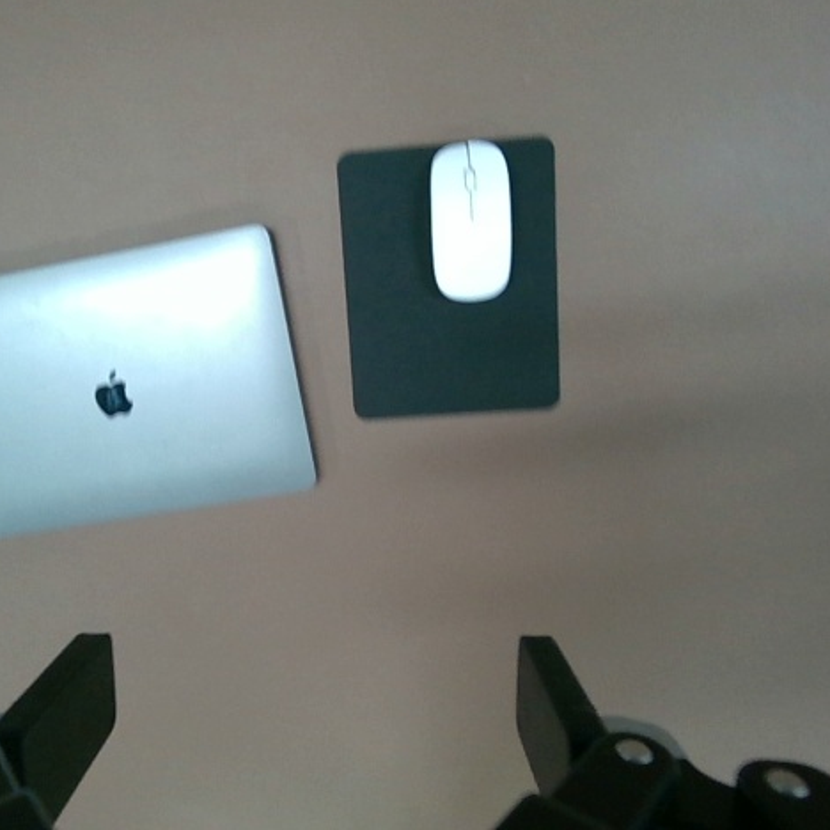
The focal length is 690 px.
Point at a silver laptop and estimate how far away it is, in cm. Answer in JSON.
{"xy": [117, 385], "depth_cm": 55.8}
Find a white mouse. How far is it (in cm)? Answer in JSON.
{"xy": [469, 169], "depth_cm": 50.3}
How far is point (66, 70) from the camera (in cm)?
52.4
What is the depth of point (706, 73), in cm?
50.2
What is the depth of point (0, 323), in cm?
55.6
